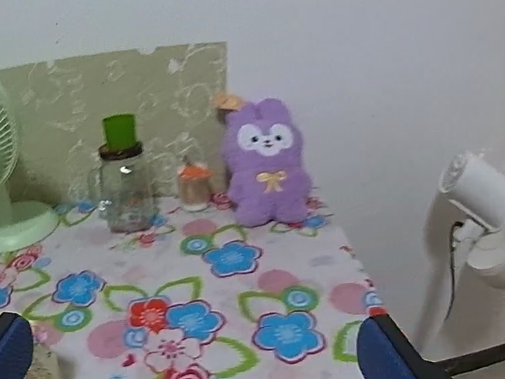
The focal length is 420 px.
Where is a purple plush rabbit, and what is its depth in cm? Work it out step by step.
Pixel: (262, 142)
Endpoints: (228, 168), (301, 158)
Size in pixels = √((301 - 228)² + (168 - 158)²) = 74 px
True size ≈ 12.2 cm
Depth = focal length × true size / size in pixels = 420 × 12.2 / 74 = 69.2 cm
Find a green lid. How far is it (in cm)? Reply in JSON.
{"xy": [120, 127], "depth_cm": 62.8}
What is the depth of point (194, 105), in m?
0.74
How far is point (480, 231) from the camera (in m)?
0.66
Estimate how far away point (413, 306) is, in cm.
93.4
